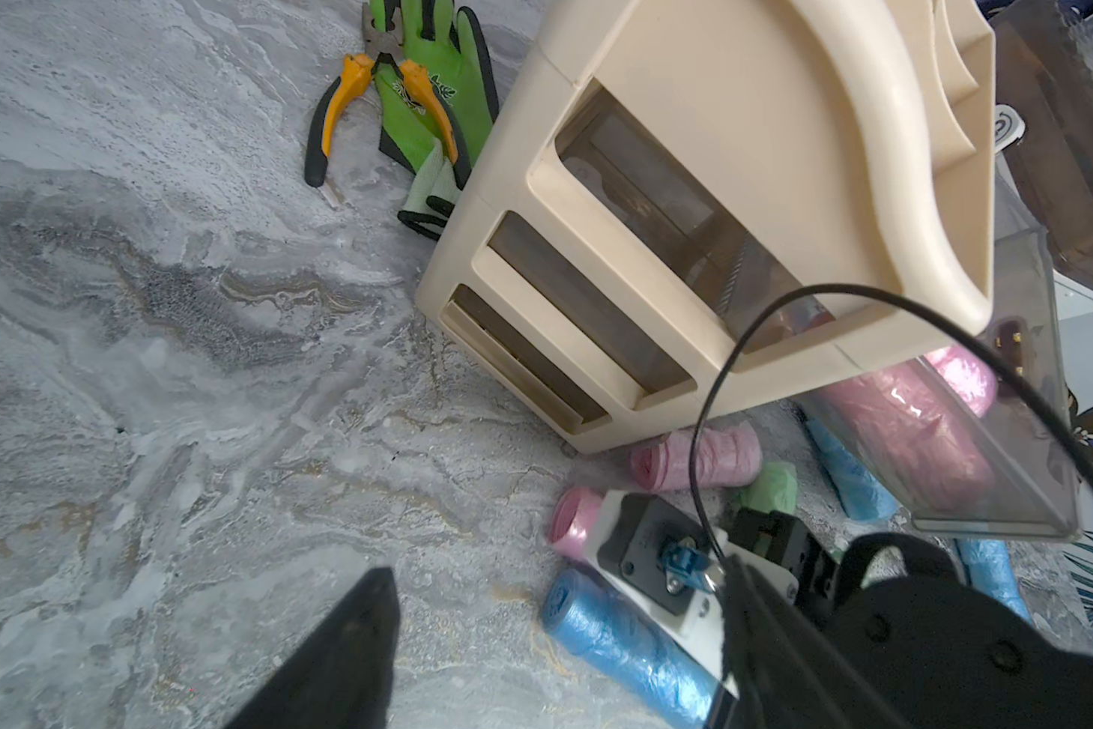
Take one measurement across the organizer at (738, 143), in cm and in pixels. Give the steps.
Physical span ≈ 19.8 cm
Opposite edges: (475, 168), (991, 168)
Span in the image = 991 − 475 = 516 px
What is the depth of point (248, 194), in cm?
31.2
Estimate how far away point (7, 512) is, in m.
0.219
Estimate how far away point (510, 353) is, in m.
0.298
